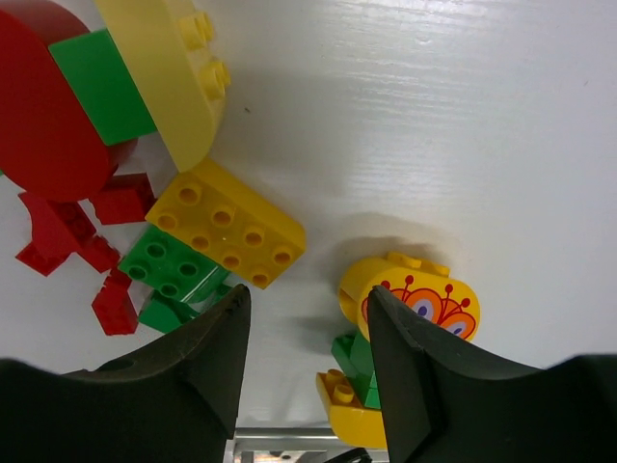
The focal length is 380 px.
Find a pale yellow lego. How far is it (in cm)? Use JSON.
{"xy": [161, 36], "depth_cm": 10.8}
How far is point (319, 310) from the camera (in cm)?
21.8
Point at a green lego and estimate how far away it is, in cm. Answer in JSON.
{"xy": [89, 60], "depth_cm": 11.1}
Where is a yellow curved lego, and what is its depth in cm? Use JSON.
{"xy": [357, 424], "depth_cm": 17.3}
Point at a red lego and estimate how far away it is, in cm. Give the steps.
Location: (125, 200)
Edges: (119, 175), (125, 223)
Apparent size = √((125 − 119)² + (223 − 175)²) = 48 px
Actual size ≈ 2.0 cm
Distance from the camera = focal length × actual size ÷ apparent size = 380 × 2.0 ÷ 48 = 15.8 cm
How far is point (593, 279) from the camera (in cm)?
22.0
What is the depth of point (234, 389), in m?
0.113
